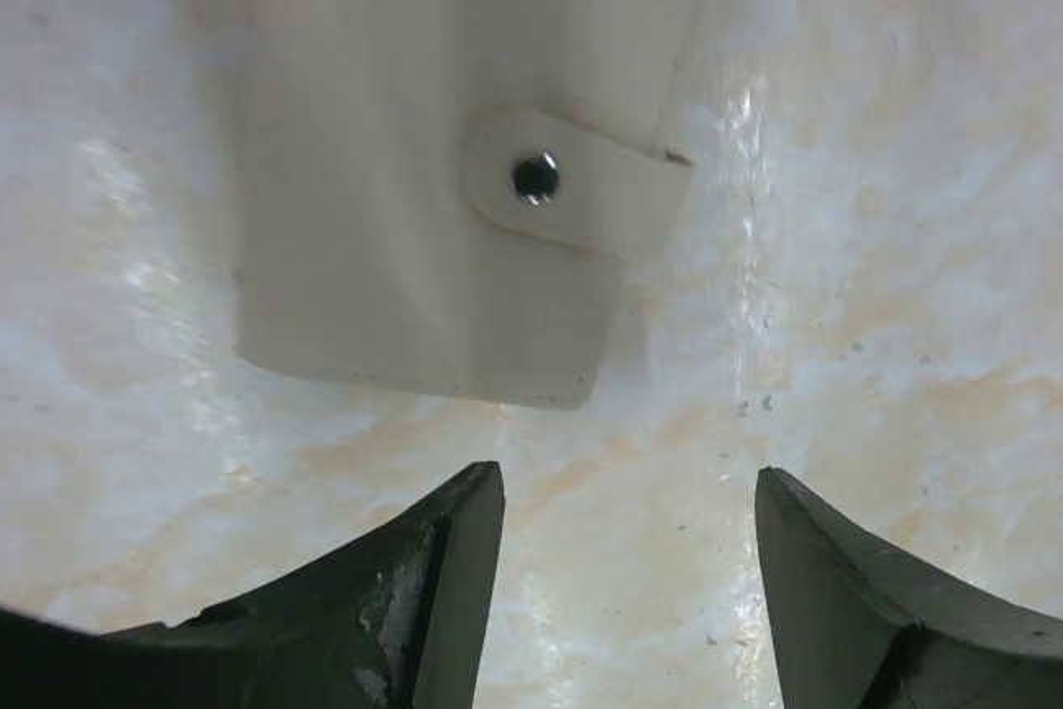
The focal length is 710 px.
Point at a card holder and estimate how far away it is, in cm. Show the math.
Pixel: (410, 247)
Edge pixels: (238, 204), (681, 204)
Span in the image = 681 - 238 = 443 px
Physical span ≈ 9.3 cm
Depth = focal length * physical span / span in the image = 710 * 9.3 / 443 = 14.9 cm
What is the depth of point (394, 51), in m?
0.135
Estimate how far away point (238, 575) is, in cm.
18.4
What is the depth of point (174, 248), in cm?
14.4
